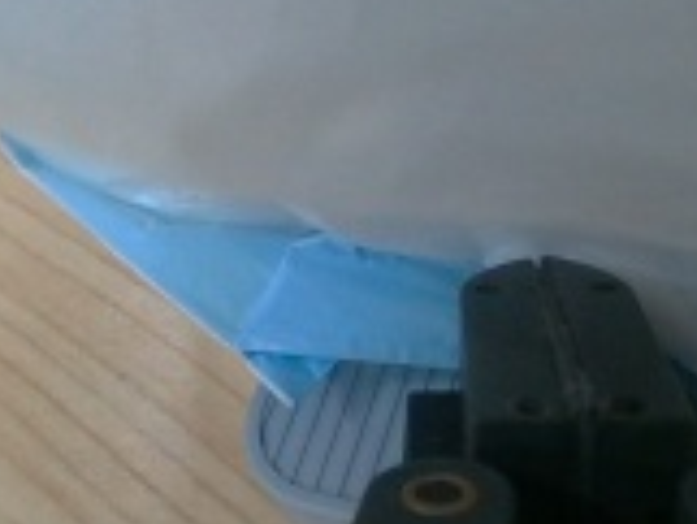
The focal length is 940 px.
Give the 3D distance separating the spot at pixel (6, 383) and the spot at pixel (240, 469).
[1] 48 mm [2] 26 mm

1

which one is more distant the spot at pixel (179, 383) or the spot at pixel (625, 296)
[1] the spot at pixel (179, 383) [2] the spot at pixel (625, 296)

1

Estimate the extra distance from the camera to the spot at pixel (6, 383) compared with the spot at pixel (448, 491).
[1] 263 mm [2] 429 mm [3] 98 mm [4] 161 mm

3

